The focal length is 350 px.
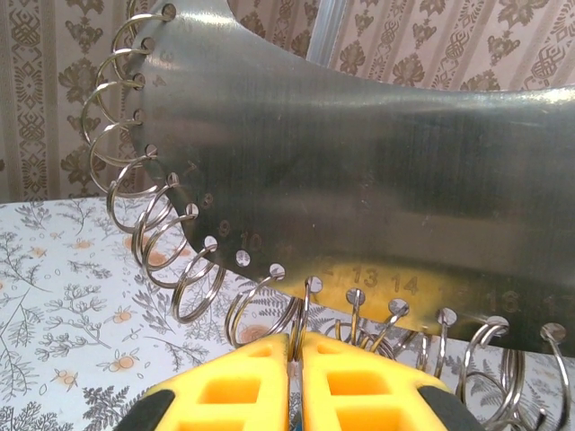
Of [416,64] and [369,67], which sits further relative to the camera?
[369,67]

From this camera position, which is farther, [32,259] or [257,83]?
[32,259]

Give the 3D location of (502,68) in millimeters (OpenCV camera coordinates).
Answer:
(333, -230, 544)

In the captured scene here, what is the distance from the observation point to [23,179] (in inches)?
21.60

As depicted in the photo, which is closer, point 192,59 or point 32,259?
point 192,59

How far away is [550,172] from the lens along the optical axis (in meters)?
0.064

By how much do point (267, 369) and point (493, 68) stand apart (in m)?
0.641

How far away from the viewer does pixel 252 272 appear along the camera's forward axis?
0.088 m

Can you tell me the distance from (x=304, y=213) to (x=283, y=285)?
0.019m

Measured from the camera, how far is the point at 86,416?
0.262m

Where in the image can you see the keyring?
[355, 310]

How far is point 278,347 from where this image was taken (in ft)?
0.261

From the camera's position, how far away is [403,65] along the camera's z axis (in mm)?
664

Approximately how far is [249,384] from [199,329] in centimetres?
31.9

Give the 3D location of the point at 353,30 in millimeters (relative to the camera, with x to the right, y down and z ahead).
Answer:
(134, -392, 738)

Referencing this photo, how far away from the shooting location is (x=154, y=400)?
0.199 ft

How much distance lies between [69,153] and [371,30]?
60.9 cm

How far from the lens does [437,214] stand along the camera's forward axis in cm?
7.1
